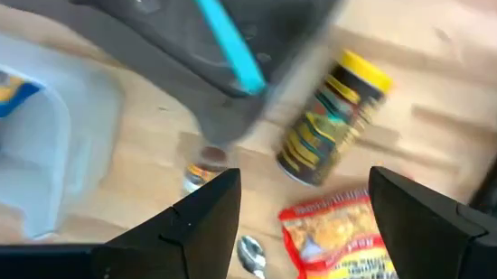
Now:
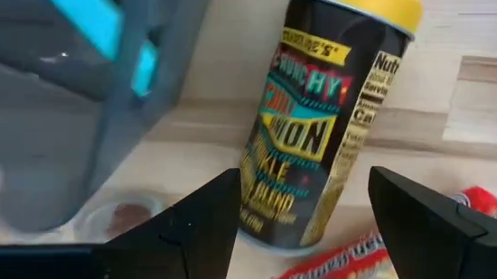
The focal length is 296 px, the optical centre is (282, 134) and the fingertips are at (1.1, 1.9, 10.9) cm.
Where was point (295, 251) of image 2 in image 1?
[311, 183]
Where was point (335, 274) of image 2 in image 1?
[323, 208]
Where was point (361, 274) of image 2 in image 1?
[338, 209]
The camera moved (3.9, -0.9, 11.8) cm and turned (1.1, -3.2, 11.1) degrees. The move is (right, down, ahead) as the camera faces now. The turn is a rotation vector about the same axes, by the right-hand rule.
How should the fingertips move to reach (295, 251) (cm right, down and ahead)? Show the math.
In image 1: (311, 183)
Lens distortion: small
Without the rotation = (311, 183) rotated by (-1.1, 3.2, -11.1) degrees = (337, 181)
Shift in y = 181 - 251 = -70 px
Pixels from centre = 181 - 134 = 47 px
Depth = (focal length * move down - pixels from centre * move ahead) / shift = (296 * (-0.9) - 47 * 11.8) / (-70) = (-266.4 - 554.6) / (-70) = -821 / (-70) = 11.7 cm
Right of the camera = (x - centre x) * depth / focal length = (295 - 282) * 11.7 / 296 = 0.5 cm
Down from the camera = (y - centre y) * depth / focal length = (251 - 134) * 11.7 / 296 = 4.6 cm
From the fingertips = (right, down, depth) - fingertips = (0.5, 4.6, 11.7) - (1.1, 1.9, 10.9) = (-0.6, 2.7, 0.8) cm
Between the fingers? no
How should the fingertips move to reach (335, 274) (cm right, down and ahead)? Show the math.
In image 1: (323, 208)
Lens distortion: small
Without the rotation = (323, 208) rotated by (-1.1, 3.2, -11.1) degrees = (354, 204)
Shift in y = 204 - 274 = -70 px
Pixels from centre = 204 - 134 = 70 px
Depth = (focal length * move down - pixels from centre * move ahead) / shift = (296 * (-0.9) - 70 * 11.8) / (-70) = (-266.4 - 826) / (-70) = -1092.4 / (-70) = 15.6 cm
Right of the camera = (x - centre x) * depth / focal length = (335 - 282) * 15.6 / 296 = 2.8 cm
Down from the camera = (y - centre y) * depth / focal length = (274 - 134) * 15.6 / 296 = 7.4 cm
From the fingertips = (right, down, depth) - fingertips = (2.8, 7.4, 15.6) - (1.1, 1.9, 10.9) = (1.7, 5.5, 4.7) cm
Between the fingers? no
